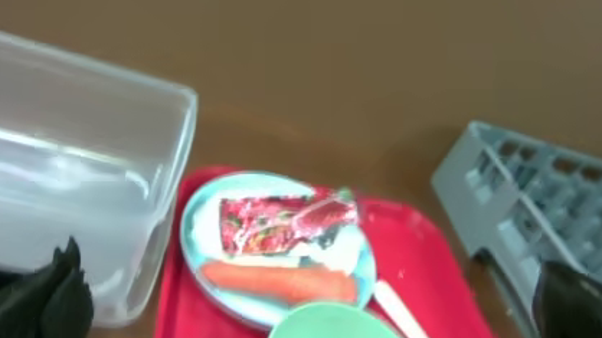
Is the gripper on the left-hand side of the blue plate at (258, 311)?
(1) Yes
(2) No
2
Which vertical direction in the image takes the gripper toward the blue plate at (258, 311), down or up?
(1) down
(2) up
1
